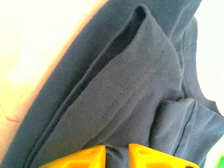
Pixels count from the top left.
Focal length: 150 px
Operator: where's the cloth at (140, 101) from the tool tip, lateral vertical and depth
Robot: Right by 15mm; up by 28mm; forward by 13mm.
